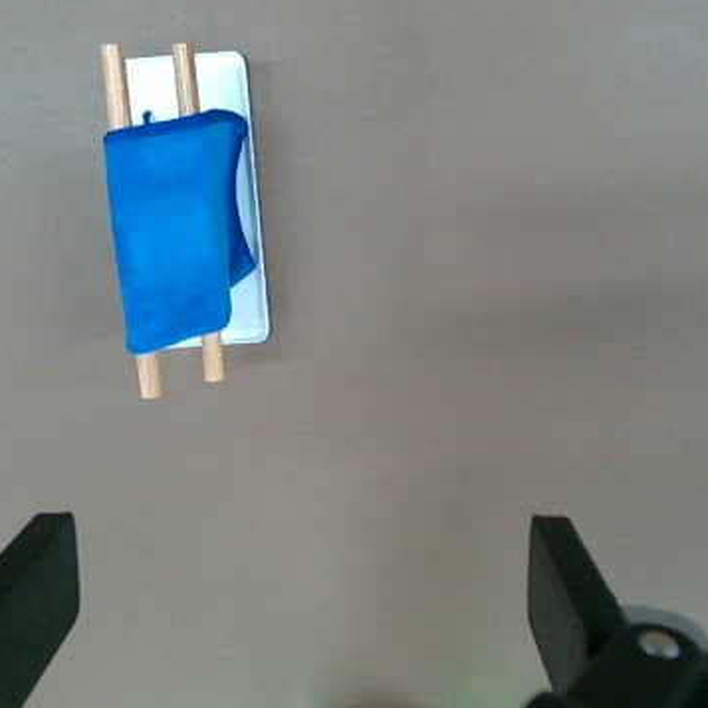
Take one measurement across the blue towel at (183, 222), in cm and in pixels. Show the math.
Physical span ≈ 14.8 cm
Edge pixels: (173, 120), (195, 335)
Span in the image = √((195 - 173)² + (335 - 120)²) = 216 px
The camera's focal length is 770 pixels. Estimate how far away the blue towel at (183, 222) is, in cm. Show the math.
Distance = focal length · physical span / span in the image = 770 · 14.8 / 216 = 52.8 cm
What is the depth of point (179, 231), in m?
0.52
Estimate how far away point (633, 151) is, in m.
0.64
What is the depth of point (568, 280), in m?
0.66
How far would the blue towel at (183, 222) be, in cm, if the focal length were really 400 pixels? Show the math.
Distance = focal length · physical span / span in the image = 400 · 14.8 / 216 = 27.4 cm
